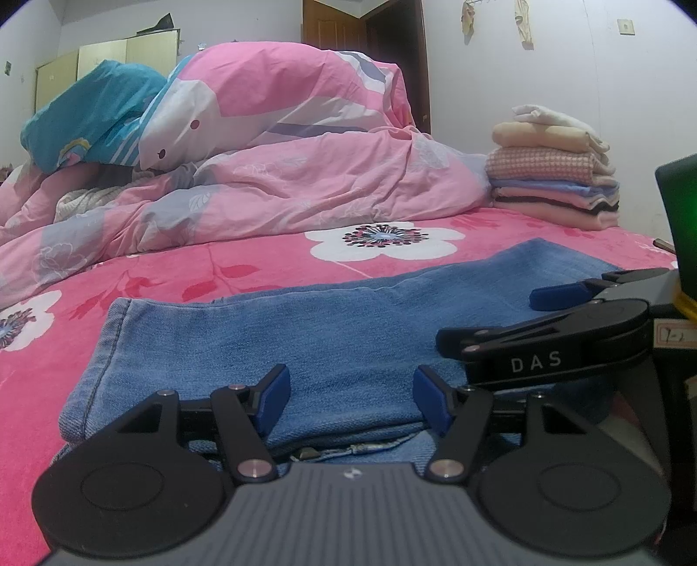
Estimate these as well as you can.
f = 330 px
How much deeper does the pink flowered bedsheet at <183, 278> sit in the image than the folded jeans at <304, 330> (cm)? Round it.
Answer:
18 cm
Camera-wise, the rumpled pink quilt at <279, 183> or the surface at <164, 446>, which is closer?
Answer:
the surface at <164, 446>
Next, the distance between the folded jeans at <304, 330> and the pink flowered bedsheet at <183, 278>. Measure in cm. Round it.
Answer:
26 cm
